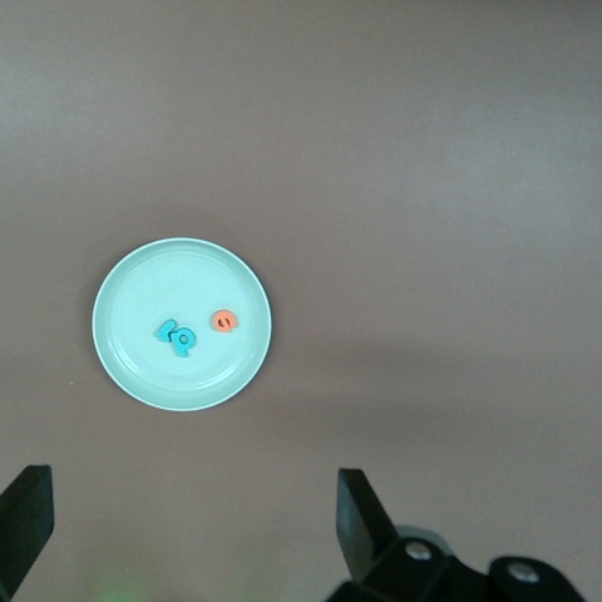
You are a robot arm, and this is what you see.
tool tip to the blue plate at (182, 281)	39.6 cm
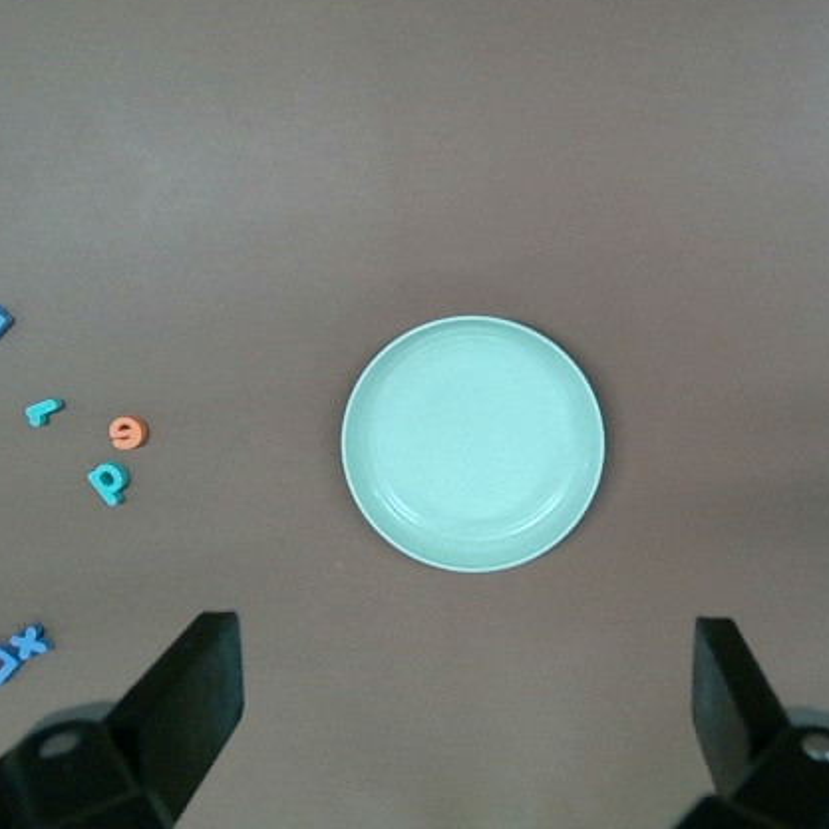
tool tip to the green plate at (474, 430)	43.5 cm
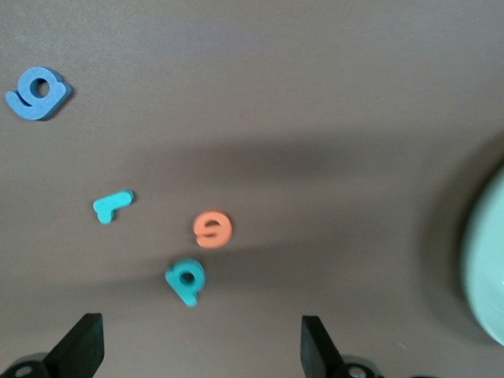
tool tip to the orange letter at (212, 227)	7.8 cm
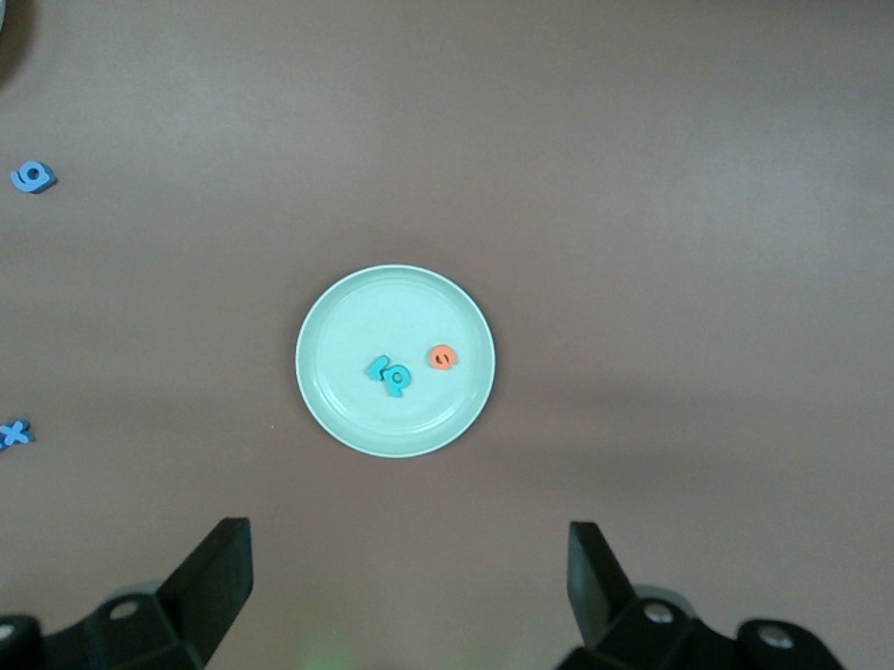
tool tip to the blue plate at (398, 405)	40.5 cm
